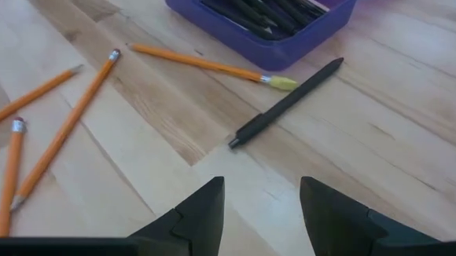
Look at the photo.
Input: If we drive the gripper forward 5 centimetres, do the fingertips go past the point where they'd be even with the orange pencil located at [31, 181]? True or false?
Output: False.
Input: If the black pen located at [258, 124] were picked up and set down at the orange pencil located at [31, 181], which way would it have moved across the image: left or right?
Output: Left.
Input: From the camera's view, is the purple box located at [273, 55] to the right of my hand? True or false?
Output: True.
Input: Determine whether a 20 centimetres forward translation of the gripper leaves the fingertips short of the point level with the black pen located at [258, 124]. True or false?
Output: False.
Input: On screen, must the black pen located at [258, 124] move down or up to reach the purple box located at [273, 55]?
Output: Up.
